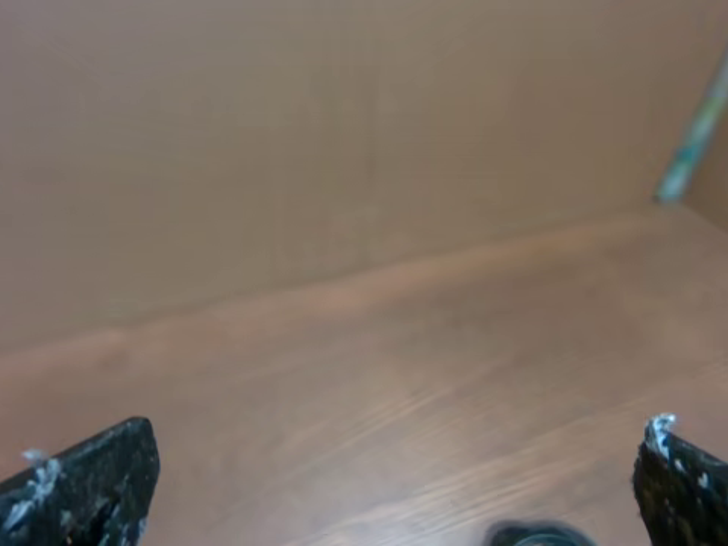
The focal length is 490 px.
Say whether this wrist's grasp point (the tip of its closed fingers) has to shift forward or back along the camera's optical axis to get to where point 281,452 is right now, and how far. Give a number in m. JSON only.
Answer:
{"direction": "forward", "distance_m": 0.465}

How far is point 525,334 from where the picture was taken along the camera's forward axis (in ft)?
2.338

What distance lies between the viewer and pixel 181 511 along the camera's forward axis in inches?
20.00

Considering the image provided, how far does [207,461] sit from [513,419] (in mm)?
360

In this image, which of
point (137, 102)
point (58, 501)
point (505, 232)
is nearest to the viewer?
point (58, 501)

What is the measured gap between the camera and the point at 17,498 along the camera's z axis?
2.61 inches

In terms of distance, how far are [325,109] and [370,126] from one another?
0.232 feet

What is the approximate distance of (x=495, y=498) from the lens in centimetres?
52.2

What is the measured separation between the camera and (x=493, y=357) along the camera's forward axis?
0.677 m

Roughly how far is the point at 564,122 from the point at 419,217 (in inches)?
11.51

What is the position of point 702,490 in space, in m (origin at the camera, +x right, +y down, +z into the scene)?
(0.052, 0.033, 0.071)

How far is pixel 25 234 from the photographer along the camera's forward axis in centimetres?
59.2

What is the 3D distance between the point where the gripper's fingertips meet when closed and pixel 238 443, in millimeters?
519

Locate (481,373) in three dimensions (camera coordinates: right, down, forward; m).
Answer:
(0.159, 0.136, 0.655)

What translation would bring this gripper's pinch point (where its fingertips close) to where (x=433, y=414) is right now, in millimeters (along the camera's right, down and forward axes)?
(79, 141, 507)

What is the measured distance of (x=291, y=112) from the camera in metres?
0.622

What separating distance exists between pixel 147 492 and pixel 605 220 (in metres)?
1.032

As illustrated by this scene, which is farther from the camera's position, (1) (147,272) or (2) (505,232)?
(2) (505,232)

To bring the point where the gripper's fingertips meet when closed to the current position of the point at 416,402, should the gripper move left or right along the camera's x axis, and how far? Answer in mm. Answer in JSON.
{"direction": "right", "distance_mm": 60}

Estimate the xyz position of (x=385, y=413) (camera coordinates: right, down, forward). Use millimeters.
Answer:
(28, 171, 603)

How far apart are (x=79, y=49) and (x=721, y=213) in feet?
3.696

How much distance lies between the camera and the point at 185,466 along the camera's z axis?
21.48 inches

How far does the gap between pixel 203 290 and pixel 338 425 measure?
0.954 ft

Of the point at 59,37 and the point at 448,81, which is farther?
the point at 448,81

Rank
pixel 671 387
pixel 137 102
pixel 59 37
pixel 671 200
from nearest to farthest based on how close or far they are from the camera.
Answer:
pixel 59 37 → pixel 137 102 → pixel 671 387 → pixel 671 200

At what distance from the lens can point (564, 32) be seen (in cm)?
69.3

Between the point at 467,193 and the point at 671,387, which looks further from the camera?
the point at 467,193
